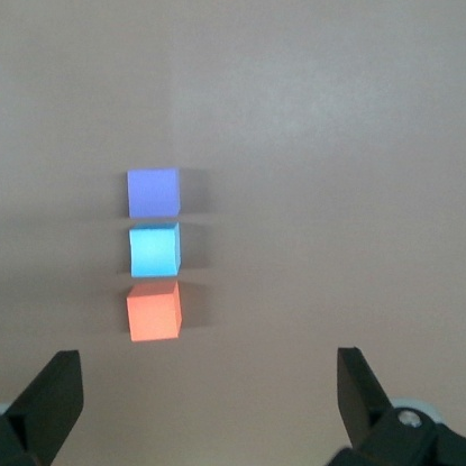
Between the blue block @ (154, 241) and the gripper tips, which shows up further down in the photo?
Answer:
the gripper tips
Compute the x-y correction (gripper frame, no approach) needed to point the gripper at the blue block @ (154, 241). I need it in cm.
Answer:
9.5 to the left, 4.4 down
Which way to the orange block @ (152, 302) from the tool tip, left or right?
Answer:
left
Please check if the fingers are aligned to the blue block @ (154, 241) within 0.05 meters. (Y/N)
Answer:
N
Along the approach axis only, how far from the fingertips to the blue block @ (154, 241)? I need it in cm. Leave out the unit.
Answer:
40.2
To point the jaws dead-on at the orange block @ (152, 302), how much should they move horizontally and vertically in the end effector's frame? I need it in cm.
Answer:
9.9 to the left, 12.4 down
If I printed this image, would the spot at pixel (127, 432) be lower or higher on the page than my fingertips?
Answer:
lower
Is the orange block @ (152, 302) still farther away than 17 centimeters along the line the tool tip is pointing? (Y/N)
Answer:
Y
